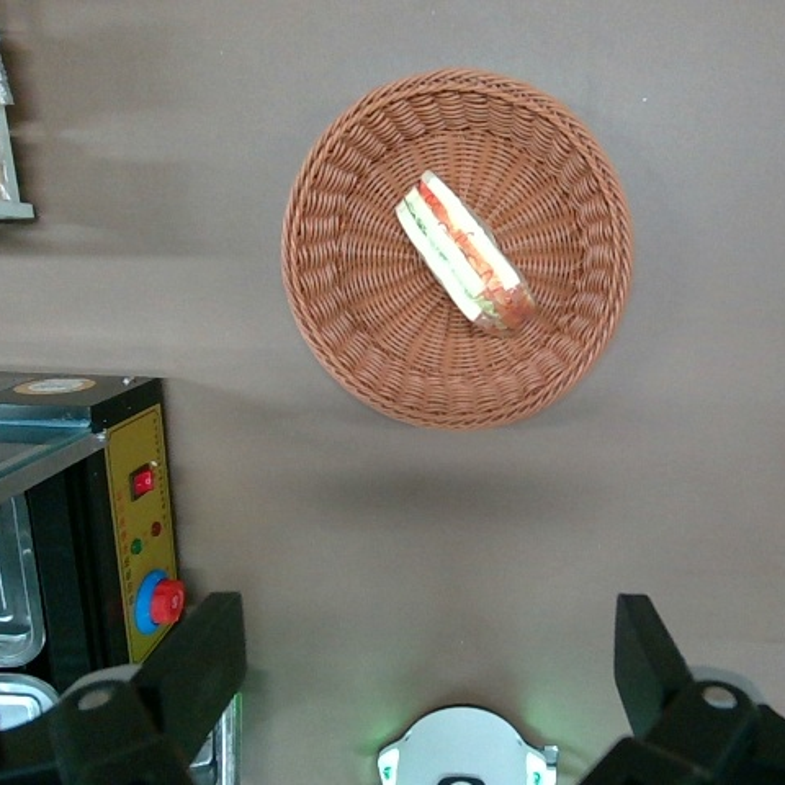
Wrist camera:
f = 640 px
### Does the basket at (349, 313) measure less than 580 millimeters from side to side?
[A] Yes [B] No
A

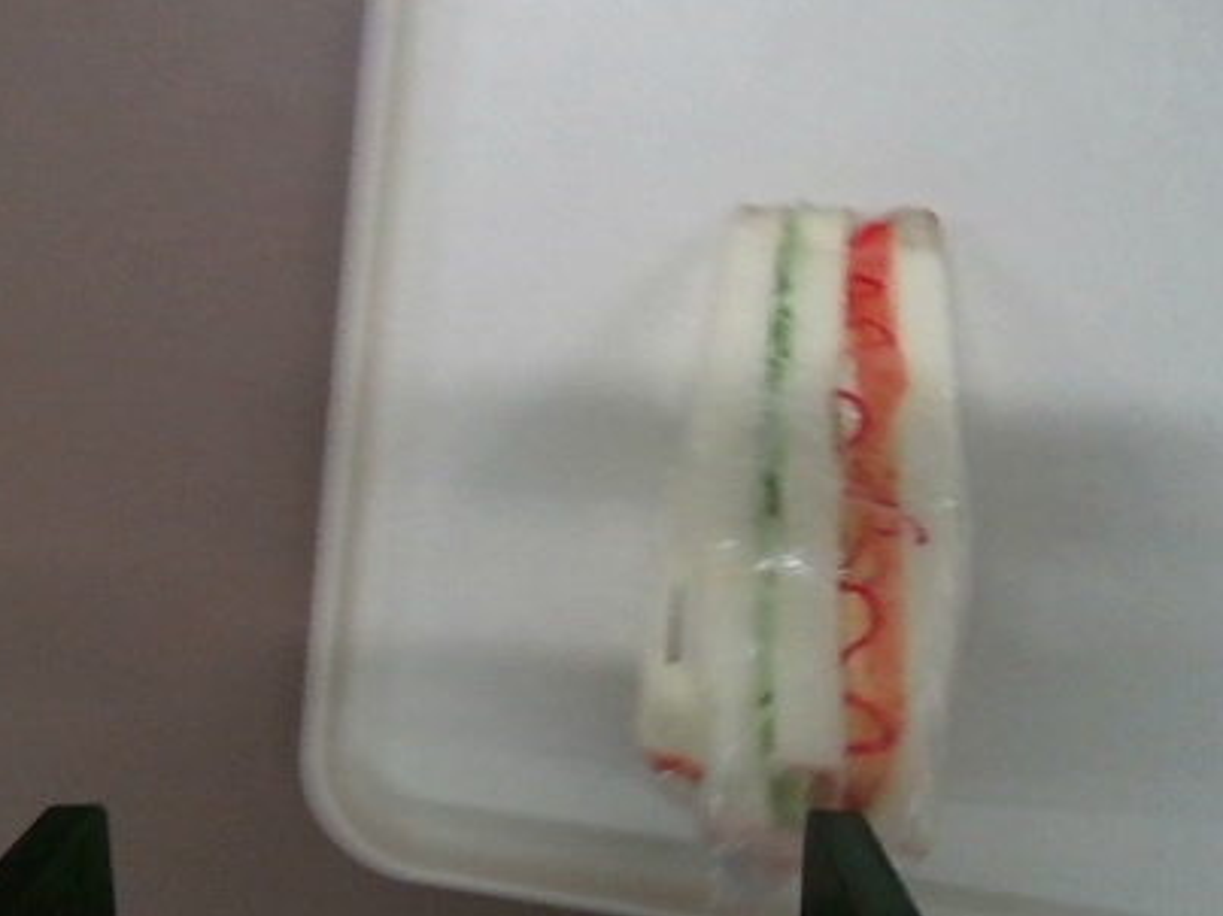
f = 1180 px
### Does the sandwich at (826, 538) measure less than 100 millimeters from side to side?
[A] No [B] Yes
B

